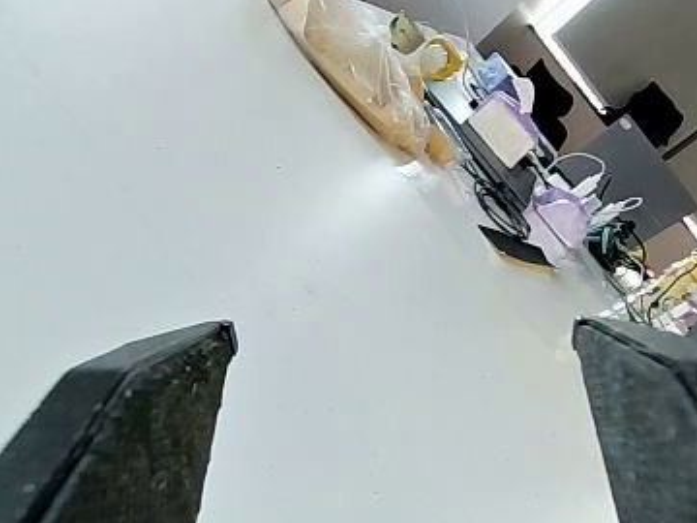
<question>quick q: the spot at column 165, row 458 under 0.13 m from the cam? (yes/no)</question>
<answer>Yes</answer>
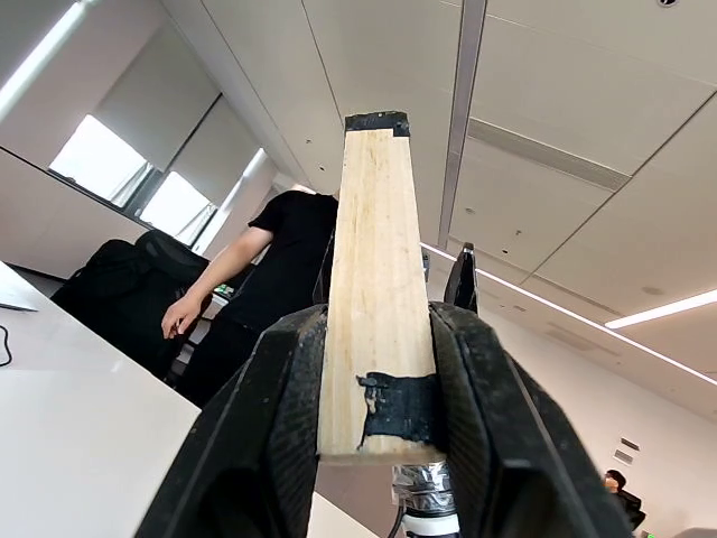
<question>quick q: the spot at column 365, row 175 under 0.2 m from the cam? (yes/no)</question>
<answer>Yes</answer>
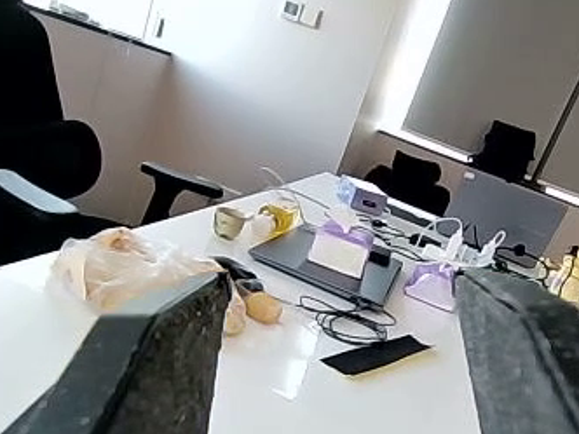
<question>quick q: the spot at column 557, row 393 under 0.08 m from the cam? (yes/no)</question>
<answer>Yes</answer>
